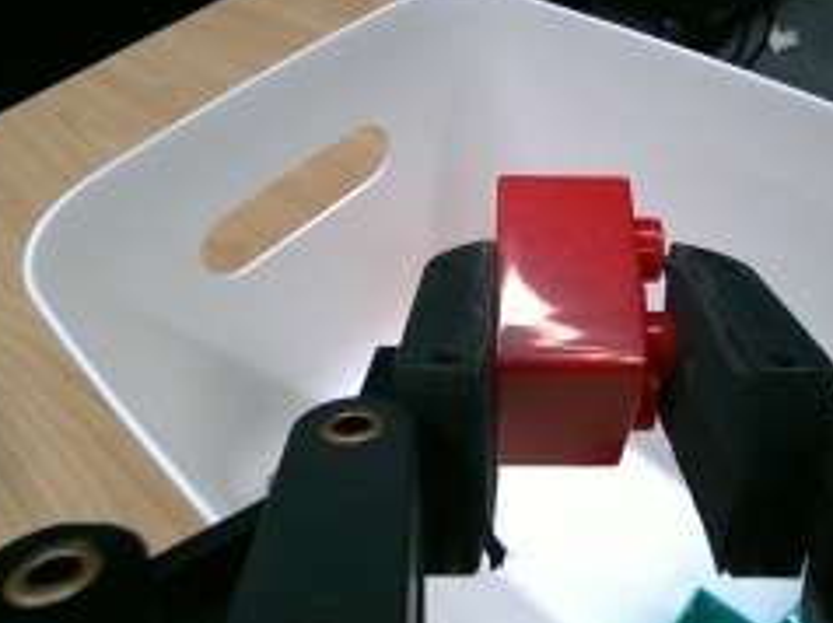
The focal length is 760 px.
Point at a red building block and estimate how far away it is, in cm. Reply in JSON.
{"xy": [586, 344], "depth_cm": 9.4}
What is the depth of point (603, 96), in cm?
26.3
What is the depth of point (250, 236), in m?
0.413
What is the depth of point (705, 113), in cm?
24.0
